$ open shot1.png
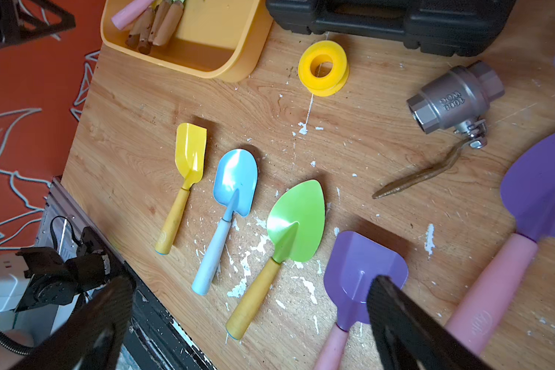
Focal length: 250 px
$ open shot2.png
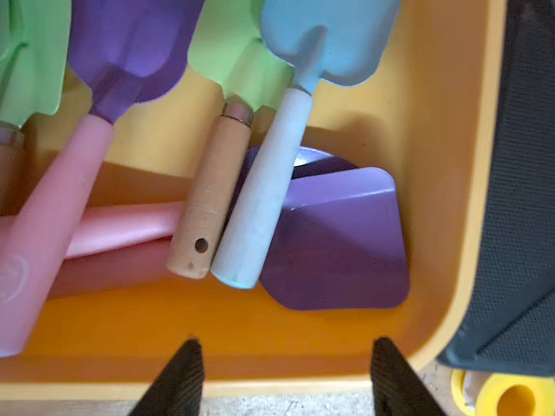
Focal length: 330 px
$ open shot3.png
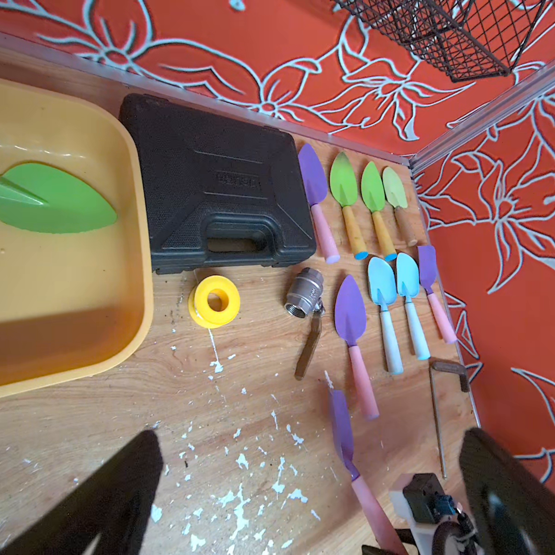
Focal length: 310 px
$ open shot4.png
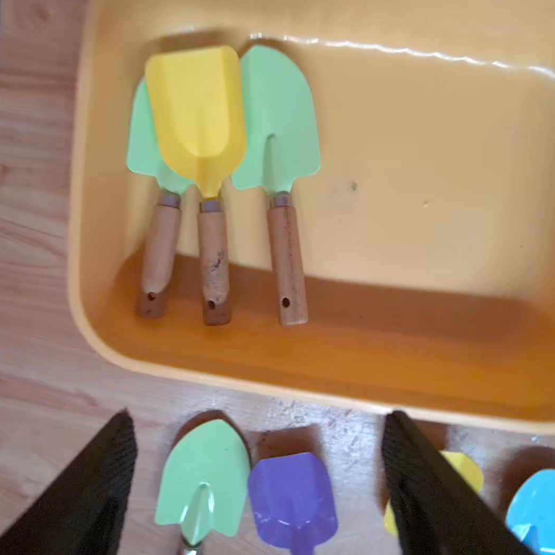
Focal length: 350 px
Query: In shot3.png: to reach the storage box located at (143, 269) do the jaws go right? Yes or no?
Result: No.
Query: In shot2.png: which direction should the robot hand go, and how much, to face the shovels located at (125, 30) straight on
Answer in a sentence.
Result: Shift it 3.4 inches left and 2.8 inches up.
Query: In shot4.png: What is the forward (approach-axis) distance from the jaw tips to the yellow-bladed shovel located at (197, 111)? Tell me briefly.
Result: About 7.7 inches.
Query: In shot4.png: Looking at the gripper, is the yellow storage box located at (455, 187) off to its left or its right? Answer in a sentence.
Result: I'd say right.
